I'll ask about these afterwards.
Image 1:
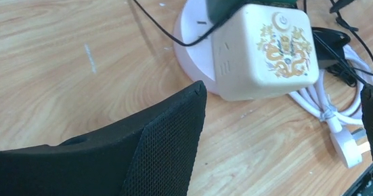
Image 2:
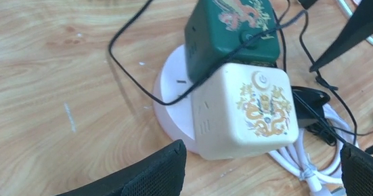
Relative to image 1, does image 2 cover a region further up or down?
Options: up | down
up
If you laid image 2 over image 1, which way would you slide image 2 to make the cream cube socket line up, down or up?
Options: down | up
up
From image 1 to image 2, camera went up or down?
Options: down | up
up
